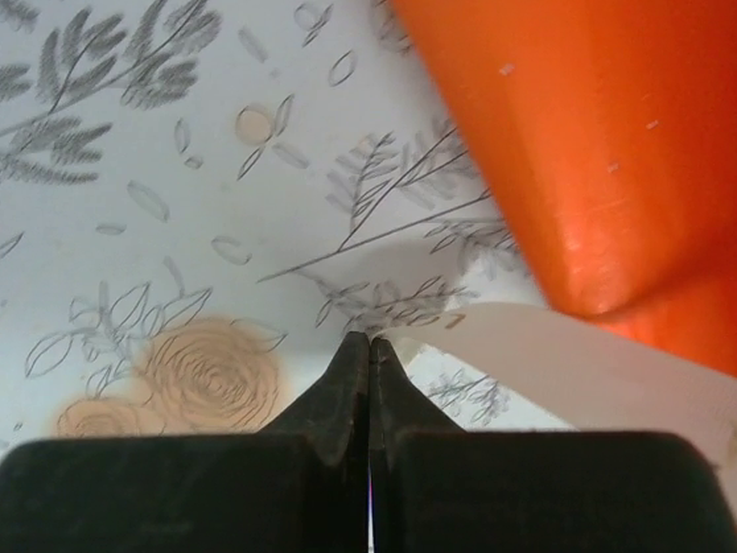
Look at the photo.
The camera sees the surface at column 506, row 333 at a depth of 132 mm.
From the viewpoint of this photo, the surface at column 635, row 115 is 102 mm away.
The distance from the camera to the surface at column 629, row 313 comes out to 119 mm.
The photo places the surface at column 180, row 58 at a depth of 124 mm.
The range offset of the surface at column 35, row 255 beyond the surface at column 219, row 0 is 21 mm.
